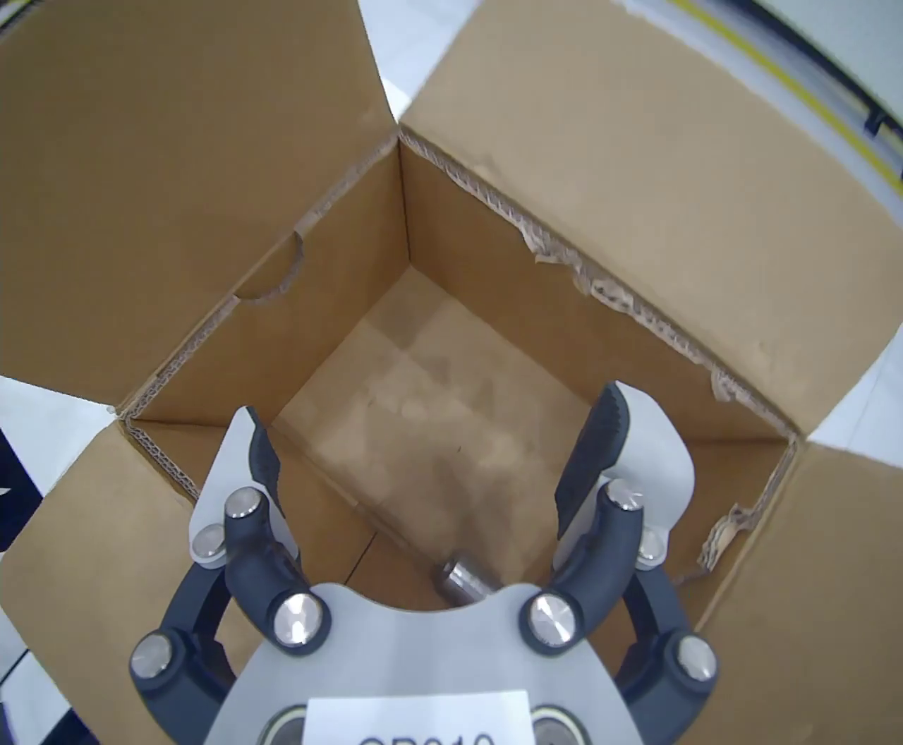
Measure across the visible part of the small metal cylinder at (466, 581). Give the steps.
Real span ≈ 3.7 cm
Edges: (448, 601), (480, 566)
Span in the image = √((480 - 448)² + (601 - 566)²) = 47 px
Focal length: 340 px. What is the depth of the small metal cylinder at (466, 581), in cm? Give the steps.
Depth = focal length × real span / span in the image = 340 × 3.7 / 47 = 26.8 cm
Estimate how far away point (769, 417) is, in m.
0.18
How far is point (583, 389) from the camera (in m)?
0.32
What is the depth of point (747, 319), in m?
0.18
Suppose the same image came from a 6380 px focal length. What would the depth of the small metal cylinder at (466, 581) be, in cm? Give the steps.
Depth = focal length × real span / span in the image = 6380 × 3.7 / 47 = 502.3 cm
